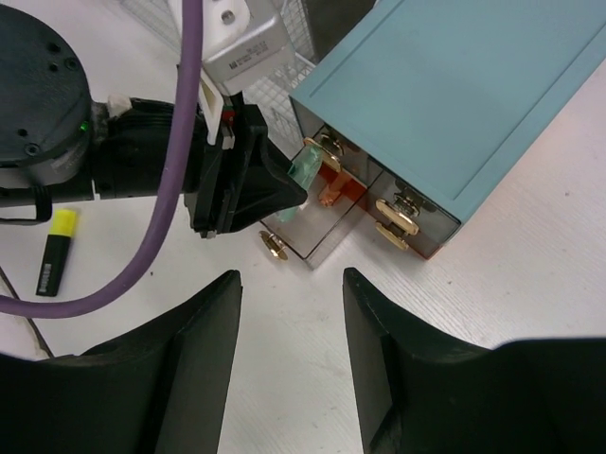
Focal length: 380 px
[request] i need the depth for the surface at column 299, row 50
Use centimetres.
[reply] Depth: 47.8 centimetres.
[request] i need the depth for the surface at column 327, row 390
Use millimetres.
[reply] Depth: 369 millimetres.
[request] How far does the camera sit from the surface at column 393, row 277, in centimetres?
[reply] It's roughly 38.8 centimetres from the lens.
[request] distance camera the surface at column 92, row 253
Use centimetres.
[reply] Depth: 44.6 centimetres.
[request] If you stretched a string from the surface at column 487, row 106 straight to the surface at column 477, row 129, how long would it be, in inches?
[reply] ~0.8 inches
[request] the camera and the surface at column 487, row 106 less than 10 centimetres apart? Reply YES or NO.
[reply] NO
